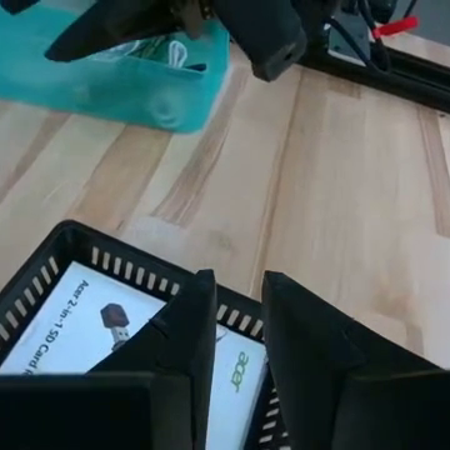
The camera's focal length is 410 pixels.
Does the left side of the frame lie nearer to the black basket at (75, 243) than the right side does?
Options: yes | no
Answer: yes
Want the black basket at (75, 243) farther from the image centre? Push it from which side, left or right?
Options: right | left
Answer: right
